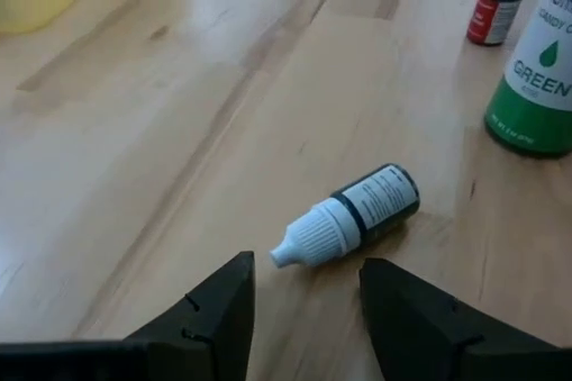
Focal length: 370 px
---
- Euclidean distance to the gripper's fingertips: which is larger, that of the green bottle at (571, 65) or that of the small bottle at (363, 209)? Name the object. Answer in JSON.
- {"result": "green bottle"}
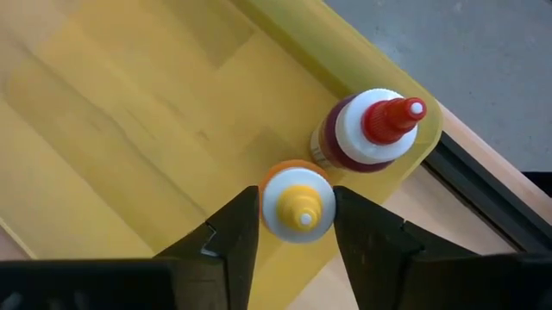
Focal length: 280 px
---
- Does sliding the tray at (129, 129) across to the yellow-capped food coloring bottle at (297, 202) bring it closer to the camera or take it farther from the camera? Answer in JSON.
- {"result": "closer"}
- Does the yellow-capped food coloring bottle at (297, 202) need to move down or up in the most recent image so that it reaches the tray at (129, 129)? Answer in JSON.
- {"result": "up"}
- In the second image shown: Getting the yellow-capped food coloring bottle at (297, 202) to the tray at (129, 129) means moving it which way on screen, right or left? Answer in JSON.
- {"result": "left"}
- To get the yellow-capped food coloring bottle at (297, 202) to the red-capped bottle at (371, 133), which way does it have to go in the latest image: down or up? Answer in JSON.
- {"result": "up"}
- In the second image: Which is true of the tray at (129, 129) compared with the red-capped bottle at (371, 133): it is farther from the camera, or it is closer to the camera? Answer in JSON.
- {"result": "farther"}
